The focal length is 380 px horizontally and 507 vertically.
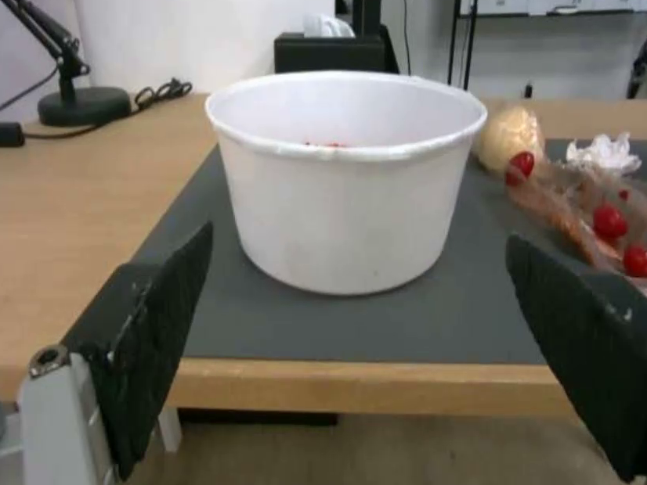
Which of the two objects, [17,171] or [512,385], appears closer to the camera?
[512,385]

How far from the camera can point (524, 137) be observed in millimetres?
427

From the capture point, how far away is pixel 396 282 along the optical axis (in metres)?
0.287

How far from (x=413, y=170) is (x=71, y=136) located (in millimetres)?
565

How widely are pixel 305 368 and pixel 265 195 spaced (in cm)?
8.9

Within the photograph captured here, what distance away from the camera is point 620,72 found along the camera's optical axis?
2.840m

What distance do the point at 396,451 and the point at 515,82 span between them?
2.554m

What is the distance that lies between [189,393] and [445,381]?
6.54 inches

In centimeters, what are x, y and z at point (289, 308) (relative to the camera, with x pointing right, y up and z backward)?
(-2.5, -3.6, -27.9)

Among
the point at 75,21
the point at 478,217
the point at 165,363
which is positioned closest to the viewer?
the point at 165,363

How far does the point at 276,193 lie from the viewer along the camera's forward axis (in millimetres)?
250

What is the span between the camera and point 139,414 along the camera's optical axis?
88 millimetres

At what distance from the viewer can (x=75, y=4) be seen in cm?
76.2

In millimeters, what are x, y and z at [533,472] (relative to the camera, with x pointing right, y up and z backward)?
(612, -501, -1089)

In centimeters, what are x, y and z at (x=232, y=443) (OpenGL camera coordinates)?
(-28.0, -46.4, -117.3)

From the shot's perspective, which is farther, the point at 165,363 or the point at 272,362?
the point at 272,362

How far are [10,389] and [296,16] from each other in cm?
68.3

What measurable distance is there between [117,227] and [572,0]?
3.169 meters

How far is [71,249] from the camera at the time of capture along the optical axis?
13.49 inches

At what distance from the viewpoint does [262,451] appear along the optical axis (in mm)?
1150

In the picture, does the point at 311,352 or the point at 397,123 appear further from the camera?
the point at 397,123

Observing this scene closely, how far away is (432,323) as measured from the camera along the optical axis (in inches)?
10.46

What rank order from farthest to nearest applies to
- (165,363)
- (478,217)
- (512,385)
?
(478,217), (512,385), (165,363)
